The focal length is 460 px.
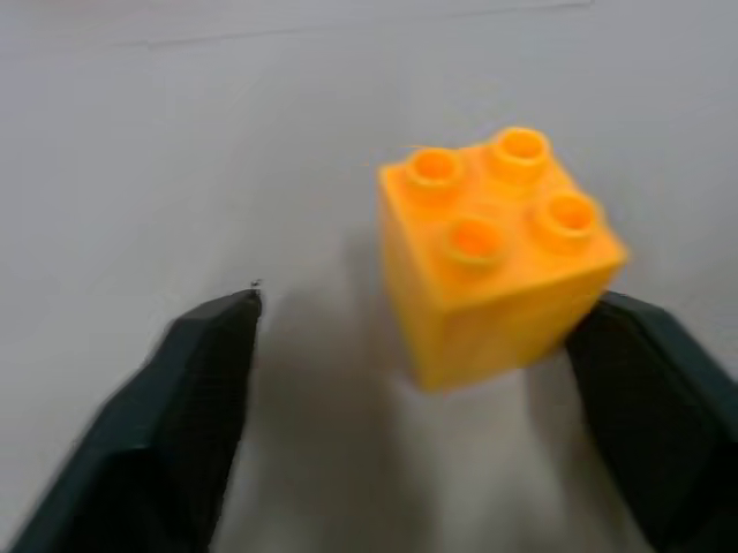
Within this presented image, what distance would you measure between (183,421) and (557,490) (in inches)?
2.60

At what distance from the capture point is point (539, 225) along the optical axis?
0.228 ft

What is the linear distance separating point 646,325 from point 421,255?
1.47 inches

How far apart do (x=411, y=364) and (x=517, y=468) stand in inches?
1.10

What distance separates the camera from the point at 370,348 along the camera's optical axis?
9.8 centimetres

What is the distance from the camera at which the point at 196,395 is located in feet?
0.21

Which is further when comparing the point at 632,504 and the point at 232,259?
the point at 232,259

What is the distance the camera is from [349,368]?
0.313 feet

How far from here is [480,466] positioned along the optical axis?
0.279 feet

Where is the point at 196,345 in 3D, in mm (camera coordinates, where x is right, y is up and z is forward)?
(-26, -10, 68)

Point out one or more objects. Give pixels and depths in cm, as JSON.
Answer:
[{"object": "yellow-orange cube", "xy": [490, 255], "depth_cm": 6.7}]

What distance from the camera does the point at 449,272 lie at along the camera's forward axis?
6.9 centimetres

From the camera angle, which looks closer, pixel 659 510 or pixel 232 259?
pixel 659 510

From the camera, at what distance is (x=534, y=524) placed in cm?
8.0

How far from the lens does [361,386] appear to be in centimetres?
9.3

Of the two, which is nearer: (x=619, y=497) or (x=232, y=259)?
(x=619, y=497)

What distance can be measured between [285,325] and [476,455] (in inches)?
1.89

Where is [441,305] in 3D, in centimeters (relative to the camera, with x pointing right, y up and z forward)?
(1.1, -0.4, 6.7)
